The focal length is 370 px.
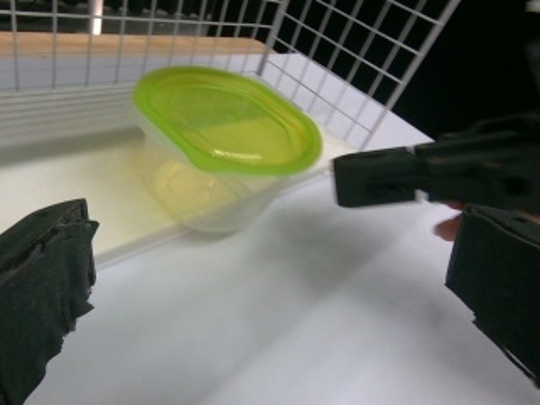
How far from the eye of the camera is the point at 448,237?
0.729 ft

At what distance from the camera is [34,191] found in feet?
0.619

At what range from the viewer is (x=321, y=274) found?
0.819 feet

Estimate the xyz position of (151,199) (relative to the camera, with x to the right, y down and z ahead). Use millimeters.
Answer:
(-73, -2, 219)

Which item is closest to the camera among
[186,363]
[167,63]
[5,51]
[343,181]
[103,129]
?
[186,363]

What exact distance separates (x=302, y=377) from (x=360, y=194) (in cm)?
9.8

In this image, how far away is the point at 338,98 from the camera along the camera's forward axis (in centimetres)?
50.4

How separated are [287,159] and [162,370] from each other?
12.2 centimetres

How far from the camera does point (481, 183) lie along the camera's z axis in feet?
0.527

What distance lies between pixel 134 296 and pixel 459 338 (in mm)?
213

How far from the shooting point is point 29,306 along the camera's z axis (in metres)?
0.057

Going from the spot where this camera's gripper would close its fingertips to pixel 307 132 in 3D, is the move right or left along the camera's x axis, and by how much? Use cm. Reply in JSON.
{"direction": "right", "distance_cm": 2.3}

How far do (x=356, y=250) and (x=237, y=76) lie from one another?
153 millimetres

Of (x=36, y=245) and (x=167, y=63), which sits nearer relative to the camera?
(x=36, y=245)

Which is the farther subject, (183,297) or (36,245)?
(183,297)

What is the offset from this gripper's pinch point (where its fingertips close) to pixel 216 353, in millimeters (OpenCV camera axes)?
(-26, 68, 66)

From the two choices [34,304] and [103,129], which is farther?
[103,129]

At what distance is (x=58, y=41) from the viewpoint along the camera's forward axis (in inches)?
14.40

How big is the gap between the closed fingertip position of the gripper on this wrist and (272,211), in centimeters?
16.4

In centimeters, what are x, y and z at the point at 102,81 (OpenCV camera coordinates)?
(-14.3, -10.3, 30.0)

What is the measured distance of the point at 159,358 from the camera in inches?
6.58

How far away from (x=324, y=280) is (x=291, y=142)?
95 mm

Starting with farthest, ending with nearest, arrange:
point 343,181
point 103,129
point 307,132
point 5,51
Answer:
point 5,51
point 103,129
point 307,132
point 343,181

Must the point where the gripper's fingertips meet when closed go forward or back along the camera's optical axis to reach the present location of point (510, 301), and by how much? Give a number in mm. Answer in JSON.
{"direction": "back", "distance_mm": 35}

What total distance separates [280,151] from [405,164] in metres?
0.066

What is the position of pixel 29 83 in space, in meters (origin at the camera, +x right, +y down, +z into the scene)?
(-0.185, -0.092, 0.265)

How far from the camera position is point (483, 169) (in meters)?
0.160
